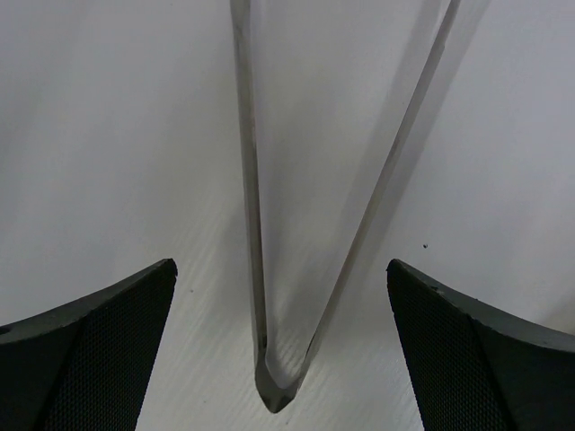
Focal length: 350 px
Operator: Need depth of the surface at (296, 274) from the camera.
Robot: Approximately 18.5 centimeters.
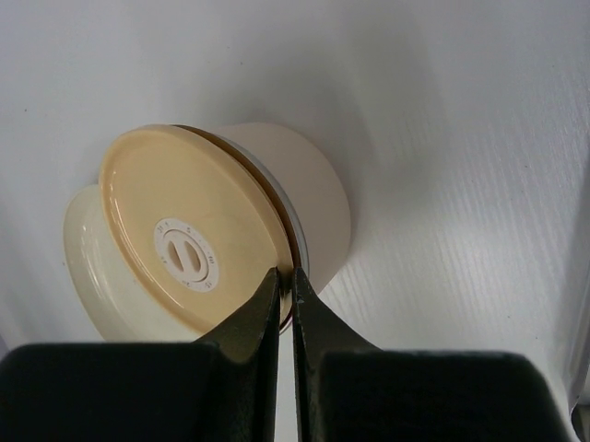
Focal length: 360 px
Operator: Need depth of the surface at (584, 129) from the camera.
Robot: Approximately 14.1 centimeters.
